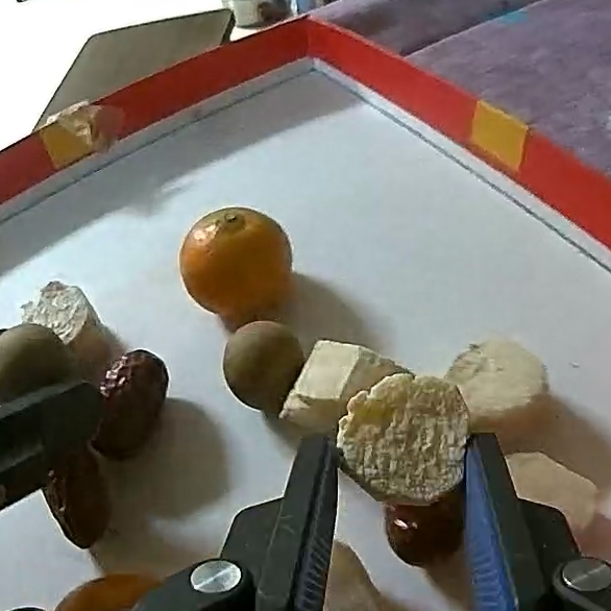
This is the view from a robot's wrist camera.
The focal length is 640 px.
need width of the pale rough chunk @ (x=400, y=437)
Answer in mm.
=> 24 mm
which is deeper the brown fruit @ (x=262, y=358) or the pale rough chunk @ (x=400, y=437)
=> The brown fruit
Estimate how far from the lens the tray is. Answer in mm.
=> 215 mm
